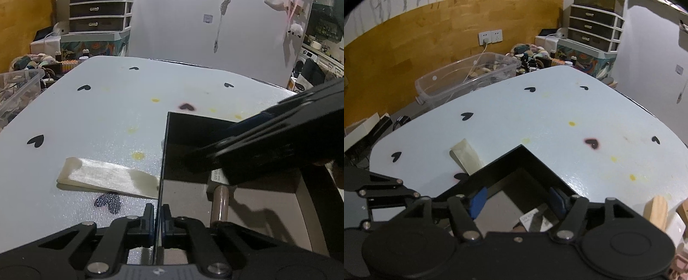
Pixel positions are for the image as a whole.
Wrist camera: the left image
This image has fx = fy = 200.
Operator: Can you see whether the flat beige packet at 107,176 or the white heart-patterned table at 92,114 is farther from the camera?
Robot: The white heart-patterned table
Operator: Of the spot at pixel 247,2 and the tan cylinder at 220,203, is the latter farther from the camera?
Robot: No
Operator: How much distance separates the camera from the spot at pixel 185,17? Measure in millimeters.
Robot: 1100 mm
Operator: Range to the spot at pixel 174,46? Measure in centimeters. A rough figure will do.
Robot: 121 cm
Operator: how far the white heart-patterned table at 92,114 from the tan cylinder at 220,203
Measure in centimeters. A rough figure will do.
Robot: 24 cm
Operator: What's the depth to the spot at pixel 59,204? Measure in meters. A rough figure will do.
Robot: 0.18 m
